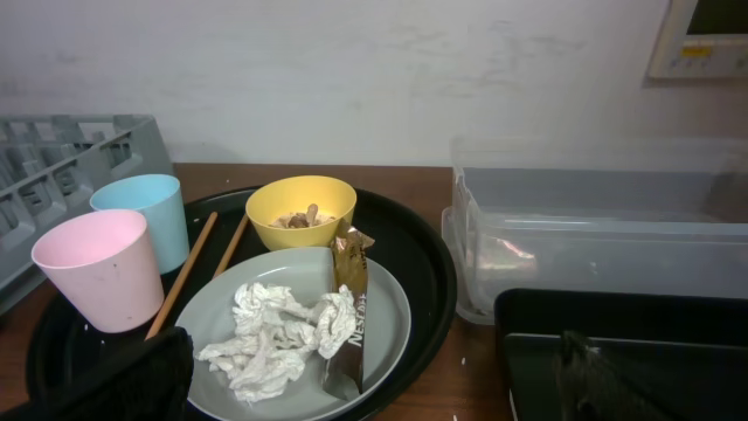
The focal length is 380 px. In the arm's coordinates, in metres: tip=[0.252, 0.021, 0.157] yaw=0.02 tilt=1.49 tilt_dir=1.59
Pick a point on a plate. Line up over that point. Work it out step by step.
Plate: pixel (386, 305)
Spot straight below the gripper: below the picture
Offset right in the picture ~ 0.009 m
Offset up in the picture ~ 0.178 m
Picture right, in the arm's axes = (cos(yaw), sin(yaw)) = (cos(0.02), sin(0.02)) = (1.000, 0.020)
Picture up, in the arm's axes = (-sin(yaw), cos(yaw)) = (-0.020, 1.000)
Move = offset right * picture right + offset up * picture up = 0.009 * (1.000, 0.020) + 0.178 * (-0.020, 1.000) = (0.005, 0.178) m
Target = tip + move = (0.252, 0.021) + (0.005, 0.178) = (0.257, 0.199) m
Distance to move = sqrt(0.005**2 + 0.178**2) = 0.178 m
Lined up before the move (within 0.02 m)? 0.178 >= 0.02, so no
